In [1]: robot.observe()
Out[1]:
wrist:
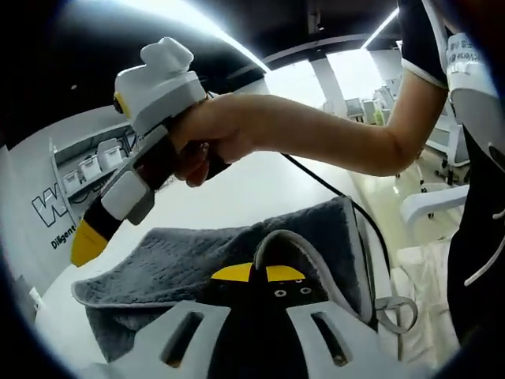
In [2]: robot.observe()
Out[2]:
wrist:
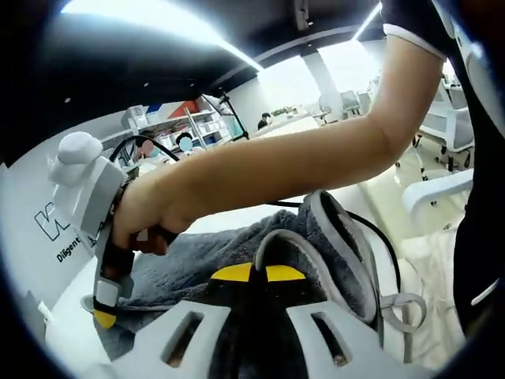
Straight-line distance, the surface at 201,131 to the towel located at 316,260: 4.1 metres.
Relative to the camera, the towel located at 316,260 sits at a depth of 0.1 metres.
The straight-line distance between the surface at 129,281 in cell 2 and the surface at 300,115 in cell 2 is 3.6 metres.
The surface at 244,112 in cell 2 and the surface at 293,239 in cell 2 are 5.9 metres apart.
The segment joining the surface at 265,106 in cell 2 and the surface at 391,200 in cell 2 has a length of 5.7 metres.
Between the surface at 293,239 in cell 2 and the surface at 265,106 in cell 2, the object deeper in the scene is the surface at 265,106 in cell 2.
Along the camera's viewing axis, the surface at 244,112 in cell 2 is 5.3 metres out.
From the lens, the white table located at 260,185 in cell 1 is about 0.4 metres away.
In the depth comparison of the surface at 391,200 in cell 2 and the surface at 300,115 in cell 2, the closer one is the surface at 391,200 in cell 2.
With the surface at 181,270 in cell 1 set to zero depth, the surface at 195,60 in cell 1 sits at 2.4 metres.
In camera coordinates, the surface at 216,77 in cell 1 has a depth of 4.0 metres.
